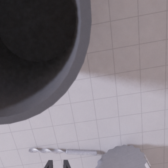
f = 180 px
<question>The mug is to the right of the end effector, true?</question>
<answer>no</answer>
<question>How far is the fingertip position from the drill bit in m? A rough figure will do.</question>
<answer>I estimate 0.03 m.</answer>
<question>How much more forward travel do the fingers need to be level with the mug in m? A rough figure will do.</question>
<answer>0.03 m along the approach axis.</answer>
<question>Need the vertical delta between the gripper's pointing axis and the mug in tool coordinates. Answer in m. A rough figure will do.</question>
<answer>Around 0.09 m up, I think.</answer>
